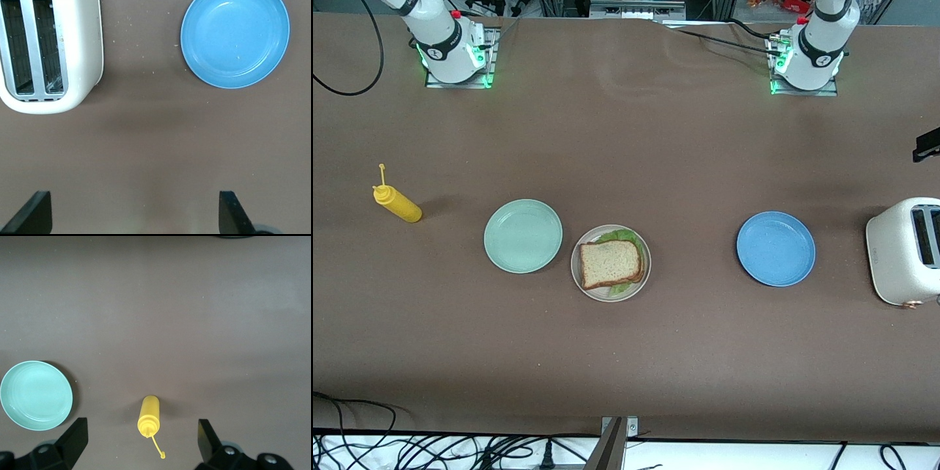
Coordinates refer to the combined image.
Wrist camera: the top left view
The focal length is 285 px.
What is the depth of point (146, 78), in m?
0.560
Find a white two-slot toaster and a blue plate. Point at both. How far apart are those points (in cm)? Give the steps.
White two-slot toaster: pixel (42, 32), depth ≈ 38.8 cm
Blue plate: pixel (236, 33), depth ≈ 53.1 cm
Offset across the image ≈ 30.9 cm
Depth offset = 53.1 - 38.8 = 14.3 cm
Straight-line distance = sqrt(offset across the image^2 + depth offset^2) = sqrt(30.9^2 + 14.3^2) = 34.0 cm
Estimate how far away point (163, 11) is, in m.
0.523
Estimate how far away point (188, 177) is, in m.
0.626
